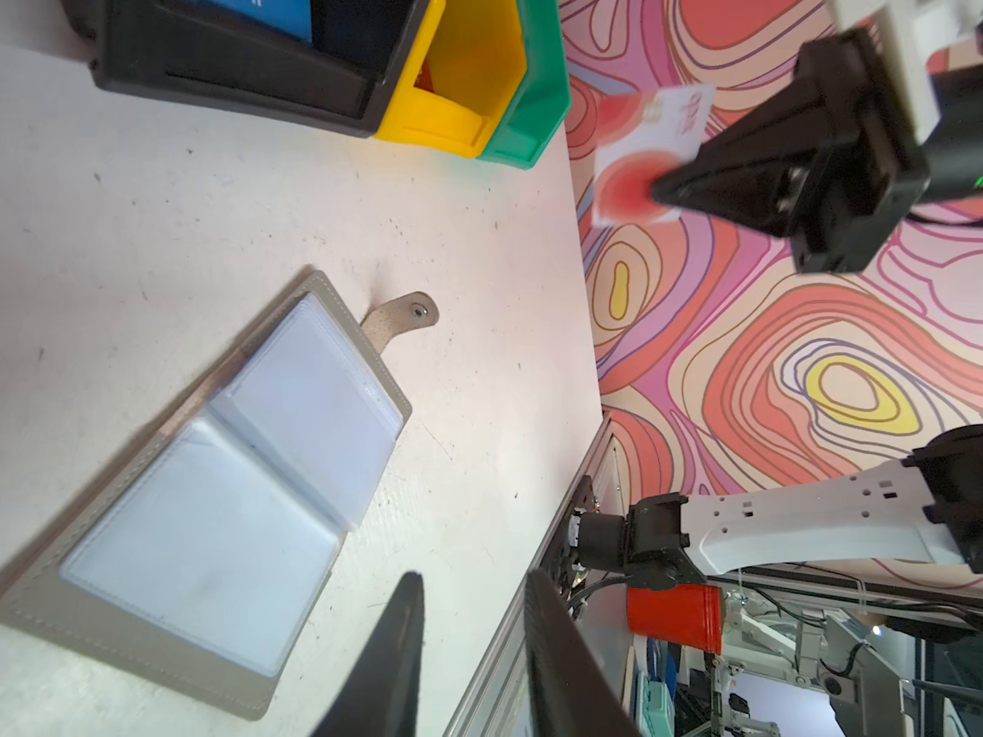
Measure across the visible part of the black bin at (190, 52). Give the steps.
Real size ~ 12.1 cm
Opposite edges: (91, 68), (402, 68)
Apparent size = 402 - 91 = 311 px
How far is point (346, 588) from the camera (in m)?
0.221
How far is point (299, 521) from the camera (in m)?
0.190
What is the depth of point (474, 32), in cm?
28.6
